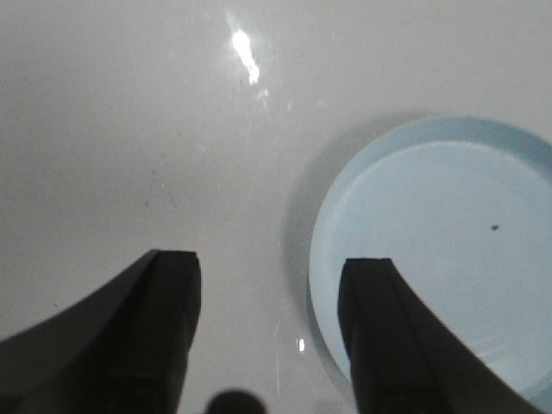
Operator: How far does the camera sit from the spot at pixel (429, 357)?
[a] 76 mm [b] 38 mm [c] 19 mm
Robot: a
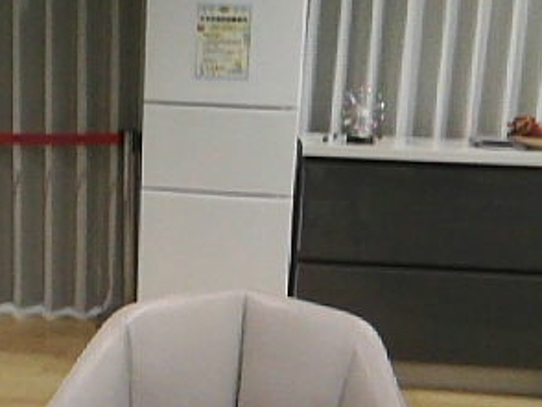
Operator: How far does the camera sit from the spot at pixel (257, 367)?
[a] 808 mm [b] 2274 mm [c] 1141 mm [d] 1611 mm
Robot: c
